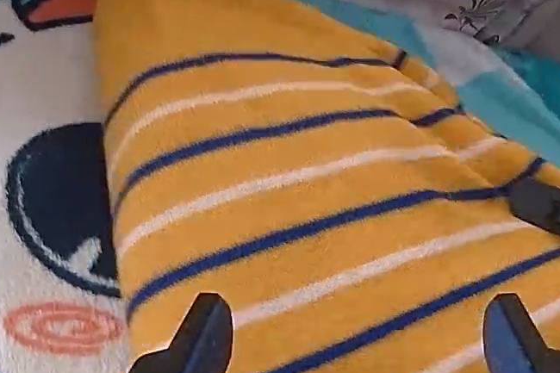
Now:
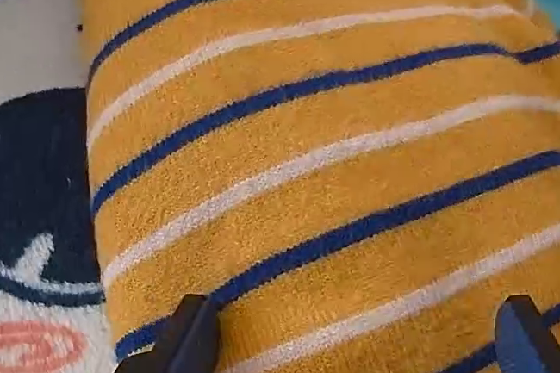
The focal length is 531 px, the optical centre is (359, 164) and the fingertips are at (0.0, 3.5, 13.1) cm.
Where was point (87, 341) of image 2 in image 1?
[124, 325]
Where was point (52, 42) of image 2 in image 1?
[88, 80]
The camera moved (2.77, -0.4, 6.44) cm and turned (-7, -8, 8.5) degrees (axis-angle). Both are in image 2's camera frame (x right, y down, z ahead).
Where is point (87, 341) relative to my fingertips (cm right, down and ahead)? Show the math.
In image 1: (124, 325)
Lens distortion: too large to triangulate
Estimated depth ~ 14.0 cm
Right of the camera ~ -8.3 cm
Down from the camera ~ 5.4 cm
Offset = (right, down, depth) - fingertips = (-8.3, 5.4, 14.0) - (0.0, 3.5, 13.1) = (-8.3, 1.9, 0.9) cm
Between the fingers? no
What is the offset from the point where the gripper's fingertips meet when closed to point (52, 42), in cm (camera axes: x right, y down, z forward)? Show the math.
In image 1: (88, 80)
Lens distortion: too large to triangulate
Estimated depth ~ 19.8 cm
Right of the camera ~ -13.2 cm
Down from the camera ~ -5.3 cm
Offset = (right, down, depth) - fingertips = (-13.2, -5.3, 19.8) - (0.0, 3.5, 13.1) = (-13.2, -8.8, 6.7) cm
Between the fingers? no
